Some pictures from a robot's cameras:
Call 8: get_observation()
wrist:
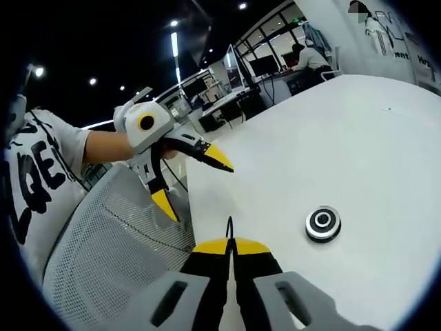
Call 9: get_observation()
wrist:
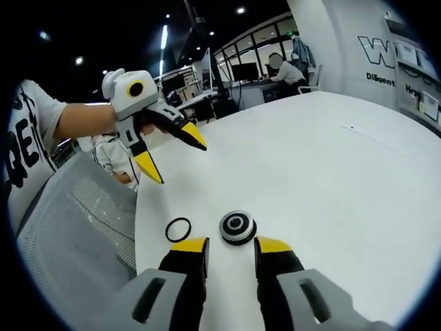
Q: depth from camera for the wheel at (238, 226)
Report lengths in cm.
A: approx. 15.5cm
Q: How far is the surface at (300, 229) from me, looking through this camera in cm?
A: approx. 14.6cm
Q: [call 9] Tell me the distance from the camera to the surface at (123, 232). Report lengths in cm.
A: approx. 21.1cm
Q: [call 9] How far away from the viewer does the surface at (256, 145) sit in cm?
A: approx. 33.8cm
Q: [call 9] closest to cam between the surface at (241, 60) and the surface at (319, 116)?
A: the surface at (319, 116)
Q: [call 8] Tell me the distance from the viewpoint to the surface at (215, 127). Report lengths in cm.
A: approx. 359.8cm
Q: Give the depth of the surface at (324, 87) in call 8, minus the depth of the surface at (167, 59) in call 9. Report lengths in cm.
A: -268.1cm
